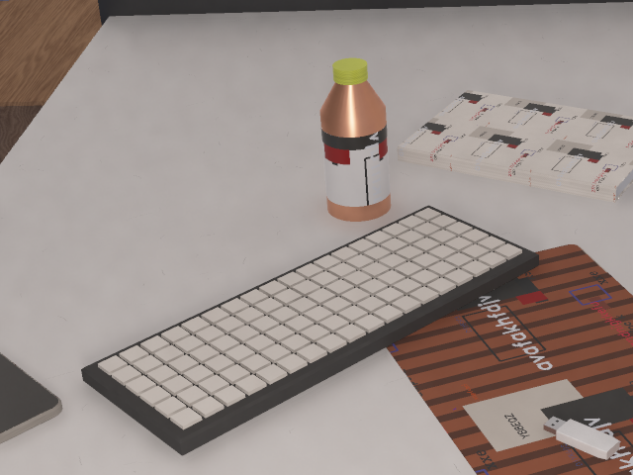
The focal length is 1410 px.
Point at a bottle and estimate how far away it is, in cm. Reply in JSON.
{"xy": [355, 145], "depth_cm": 121.9}
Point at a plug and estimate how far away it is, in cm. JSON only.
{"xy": [583, 437], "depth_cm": 94.2}
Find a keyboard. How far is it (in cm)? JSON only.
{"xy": [304, 327], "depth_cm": 107.3}
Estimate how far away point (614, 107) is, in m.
1.43
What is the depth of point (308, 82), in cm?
155.0
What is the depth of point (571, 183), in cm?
126.6
